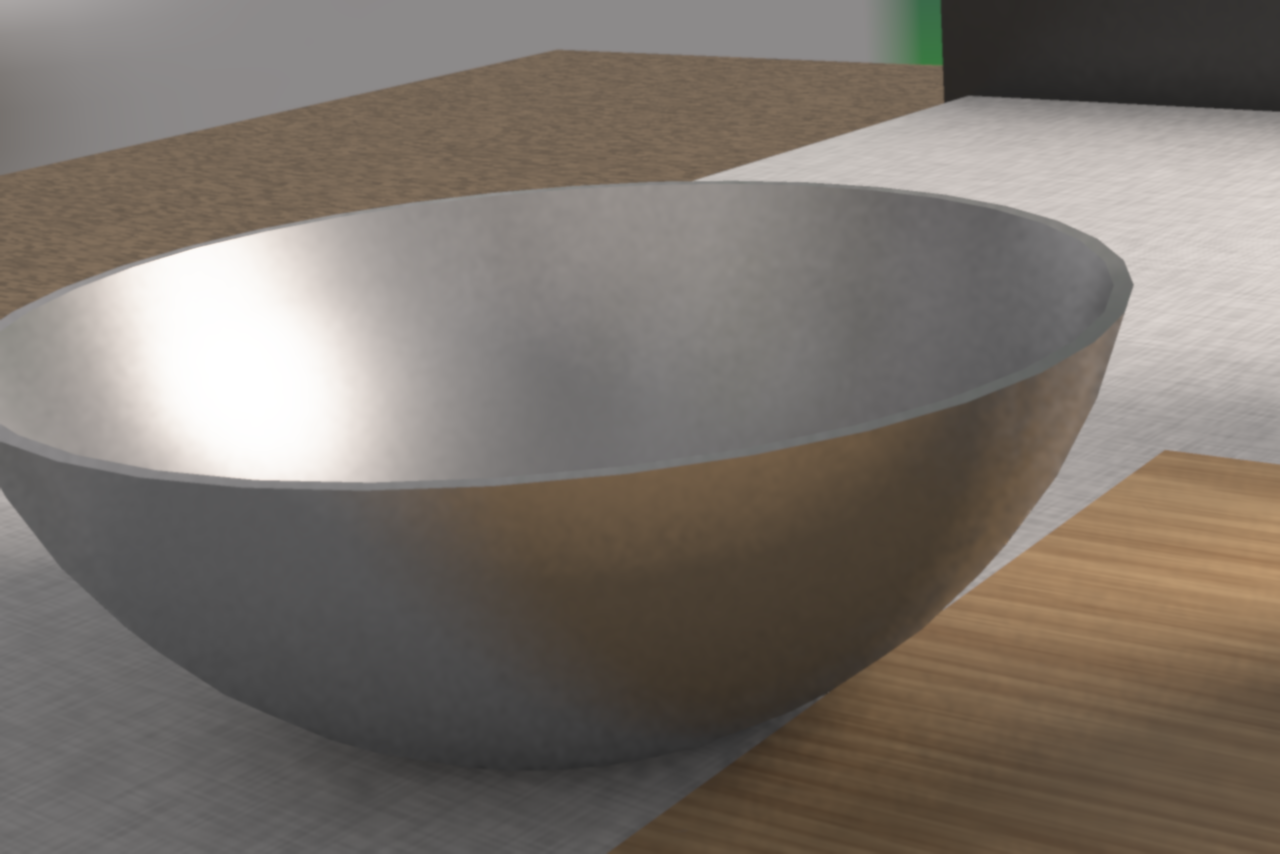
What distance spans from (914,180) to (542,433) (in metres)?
0.34

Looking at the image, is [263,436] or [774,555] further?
[263,436]

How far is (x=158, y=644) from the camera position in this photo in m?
0.32

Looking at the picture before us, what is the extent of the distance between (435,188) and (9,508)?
410.5 centimetres

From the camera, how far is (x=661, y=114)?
5212 mm

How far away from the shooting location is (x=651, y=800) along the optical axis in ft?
1.08

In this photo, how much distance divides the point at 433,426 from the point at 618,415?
36 millimetres

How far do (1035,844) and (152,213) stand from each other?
436.6 cm

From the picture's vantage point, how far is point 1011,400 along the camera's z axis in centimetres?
29.7

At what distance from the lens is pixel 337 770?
34.6cm

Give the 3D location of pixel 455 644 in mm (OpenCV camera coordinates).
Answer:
(-24, 28, 289)

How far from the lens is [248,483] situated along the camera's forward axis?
279mm

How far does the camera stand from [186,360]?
1.344ft

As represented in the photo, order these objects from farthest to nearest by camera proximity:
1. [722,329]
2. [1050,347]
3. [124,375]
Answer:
1. [722,329]
2. [124,375]
3. [1050,347]

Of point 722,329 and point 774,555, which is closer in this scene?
point 774,555

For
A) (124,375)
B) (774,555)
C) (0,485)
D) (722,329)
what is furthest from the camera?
(722,329)

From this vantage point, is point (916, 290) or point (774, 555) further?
point (916, 290)

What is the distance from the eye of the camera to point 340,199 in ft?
14.80

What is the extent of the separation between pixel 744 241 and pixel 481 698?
0.16 m

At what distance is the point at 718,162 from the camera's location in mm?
4587

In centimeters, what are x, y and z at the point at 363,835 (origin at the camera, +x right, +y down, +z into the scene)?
(-4.0, 5.9, 32.5)

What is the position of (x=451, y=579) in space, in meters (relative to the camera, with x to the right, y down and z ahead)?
(-0.024, 0.019, 0.280)
